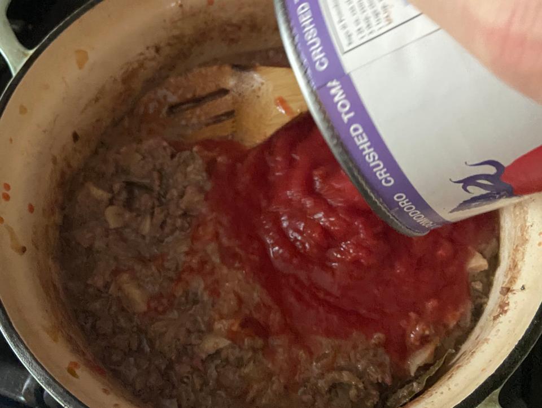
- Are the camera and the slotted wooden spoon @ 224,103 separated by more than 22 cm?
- yes
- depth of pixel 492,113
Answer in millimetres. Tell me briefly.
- The camera sees pixel 492,113 at a depth of 247 mm.
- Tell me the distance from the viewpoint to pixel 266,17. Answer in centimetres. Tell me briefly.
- Looking through the camera, pixel 266,17 is about 38.0 cm away.
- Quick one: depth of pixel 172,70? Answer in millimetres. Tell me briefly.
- Measured from the camera, pixel 172,70 is 384 mm away.
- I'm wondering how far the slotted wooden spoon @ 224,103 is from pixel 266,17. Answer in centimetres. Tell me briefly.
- The real-world distance between pixel 266,17 and the slotted wooden spoon @ 224,103 is approximately 4.7 cm.
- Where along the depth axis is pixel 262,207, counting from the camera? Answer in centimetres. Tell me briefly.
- The camera is separated from pixel 262,207 by 36.6 cm.
